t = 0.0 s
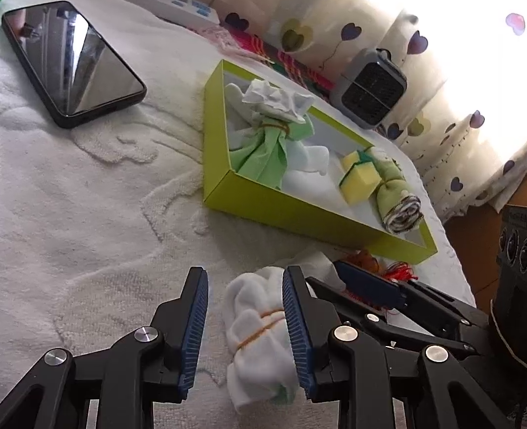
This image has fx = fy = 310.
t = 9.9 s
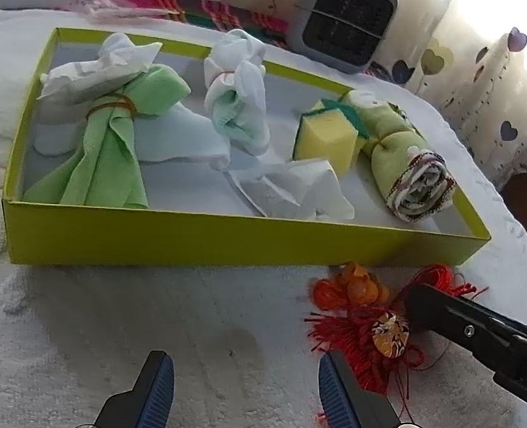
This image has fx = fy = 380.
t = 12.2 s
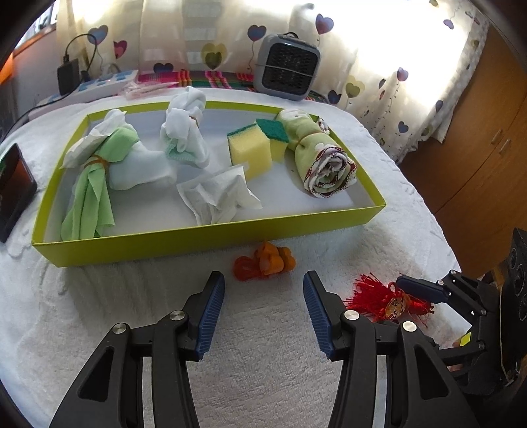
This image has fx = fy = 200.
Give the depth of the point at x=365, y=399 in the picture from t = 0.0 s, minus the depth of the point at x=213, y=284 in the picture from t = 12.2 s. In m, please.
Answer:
-0.046
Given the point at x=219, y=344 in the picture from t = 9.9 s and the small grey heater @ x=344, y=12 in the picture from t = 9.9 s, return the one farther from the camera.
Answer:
small grey heater @ x=344, y=12 in the picture from t = 9.9 s
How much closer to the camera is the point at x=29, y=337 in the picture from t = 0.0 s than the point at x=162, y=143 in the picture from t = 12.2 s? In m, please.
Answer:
0.040
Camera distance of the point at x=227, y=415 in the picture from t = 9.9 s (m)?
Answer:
0.124
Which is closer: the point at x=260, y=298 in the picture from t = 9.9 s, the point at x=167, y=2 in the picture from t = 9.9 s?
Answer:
point at x=260, y=298 in the picture from t = 9.9 s
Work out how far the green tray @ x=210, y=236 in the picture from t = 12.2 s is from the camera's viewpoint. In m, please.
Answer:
0.111
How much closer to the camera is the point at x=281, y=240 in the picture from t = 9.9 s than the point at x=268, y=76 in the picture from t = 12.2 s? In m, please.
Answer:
0.144
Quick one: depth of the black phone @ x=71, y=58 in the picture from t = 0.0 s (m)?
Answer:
0.175
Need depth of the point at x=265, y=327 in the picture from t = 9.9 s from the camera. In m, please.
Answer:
0.157
